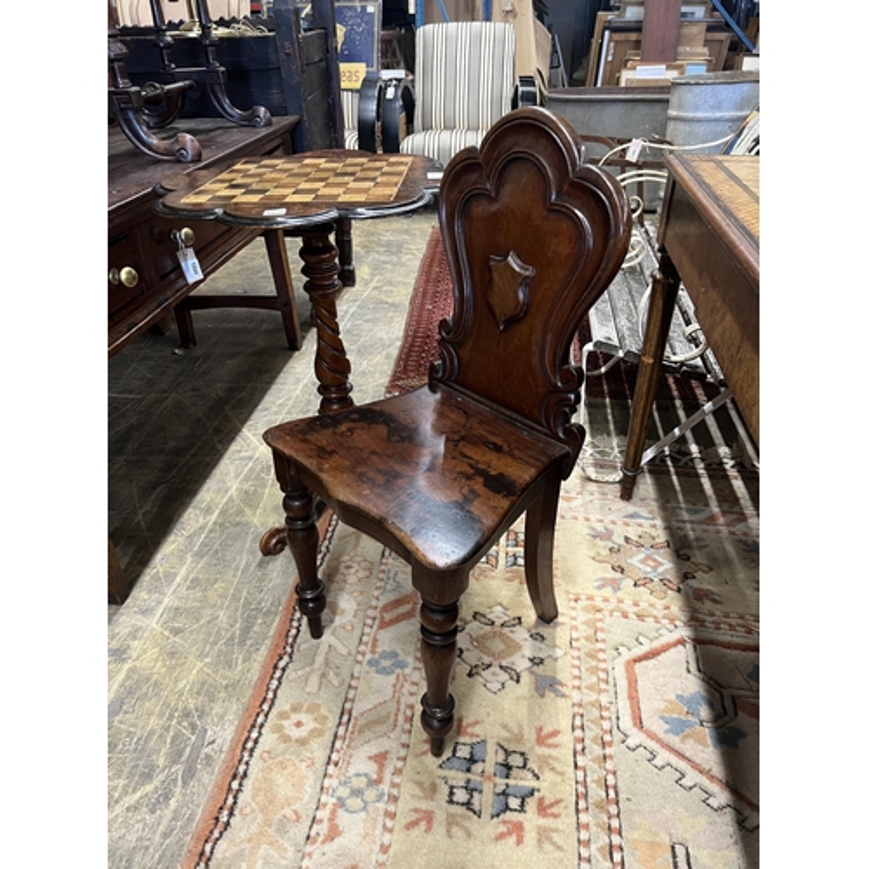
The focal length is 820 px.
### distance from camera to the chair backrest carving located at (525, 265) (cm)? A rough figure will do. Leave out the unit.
107

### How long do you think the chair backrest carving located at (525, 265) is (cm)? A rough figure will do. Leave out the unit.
48

